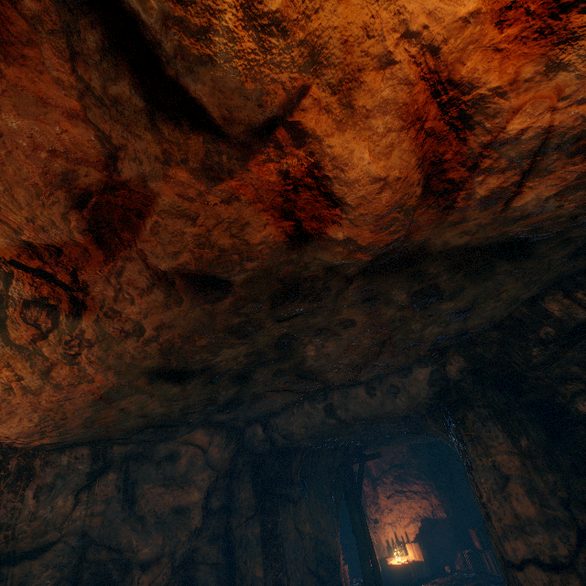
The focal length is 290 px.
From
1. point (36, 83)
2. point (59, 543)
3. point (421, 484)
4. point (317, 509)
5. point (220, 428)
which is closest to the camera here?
point (36, 83)

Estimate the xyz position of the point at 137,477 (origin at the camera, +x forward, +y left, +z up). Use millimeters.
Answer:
(6961, 3687, -4383)

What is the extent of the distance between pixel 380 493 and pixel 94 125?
56.7 feet

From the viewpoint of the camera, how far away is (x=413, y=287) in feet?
13.7

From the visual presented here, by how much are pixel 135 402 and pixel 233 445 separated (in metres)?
4.60

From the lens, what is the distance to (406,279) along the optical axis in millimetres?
4004

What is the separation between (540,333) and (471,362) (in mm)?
1400

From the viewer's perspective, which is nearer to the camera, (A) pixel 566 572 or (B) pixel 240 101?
(B) pixel 240 101

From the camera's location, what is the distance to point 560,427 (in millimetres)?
5660

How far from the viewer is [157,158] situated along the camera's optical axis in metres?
1.88

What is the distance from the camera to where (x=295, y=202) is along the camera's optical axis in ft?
7.25

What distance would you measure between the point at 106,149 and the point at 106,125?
6.5 inches

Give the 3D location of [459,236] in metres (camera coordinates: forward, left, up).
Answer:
(3.21, -1.82, 0.62)

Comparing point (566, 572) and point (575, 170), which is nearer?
point (575, 170)

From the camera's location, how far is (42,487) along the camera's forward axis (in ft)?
17.7

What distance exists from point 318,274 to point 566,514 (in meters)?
5.77

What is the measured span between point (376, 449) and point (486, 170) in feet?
41.4

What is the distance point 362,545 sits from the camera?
32.1ft

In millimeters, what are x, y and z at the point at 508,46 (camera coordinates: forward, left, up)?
(1779, -1309, 1499)

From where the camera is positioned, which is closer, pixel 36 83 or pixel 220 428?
pixel 36 83

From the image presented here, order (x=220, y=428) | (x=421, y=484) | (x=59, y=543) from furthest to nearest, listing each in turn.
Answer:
1. (x=421, y=484)
2. (x=220, y=428)
3. (x=59, y=543)

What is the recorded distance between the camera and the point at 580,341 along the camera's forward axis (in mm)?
4957

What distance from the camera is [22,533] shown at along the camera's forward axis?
512cm
